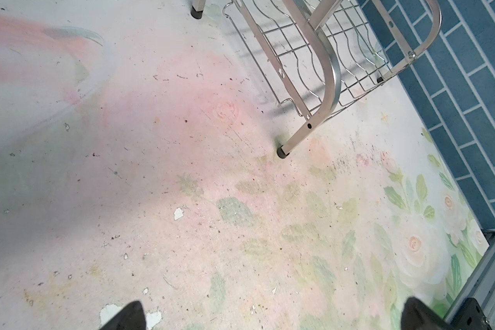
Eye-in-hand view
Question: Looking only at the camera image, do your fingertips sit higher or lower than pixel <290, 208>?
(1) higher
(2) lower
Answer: 2

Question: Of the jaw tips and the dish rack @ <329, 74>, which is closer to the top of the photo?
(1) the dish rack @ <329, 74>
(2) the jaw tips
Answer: 1

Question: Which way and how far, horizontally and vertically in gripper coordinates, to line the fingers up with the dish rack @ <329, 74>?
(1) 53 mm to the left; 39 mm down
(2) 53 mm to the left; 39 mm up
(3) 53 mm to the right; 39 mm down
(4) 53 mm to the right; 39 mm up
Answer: 4

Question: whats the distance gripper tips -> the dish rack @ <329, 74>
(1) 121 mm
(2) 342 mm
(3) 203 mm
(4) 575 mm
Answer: 3

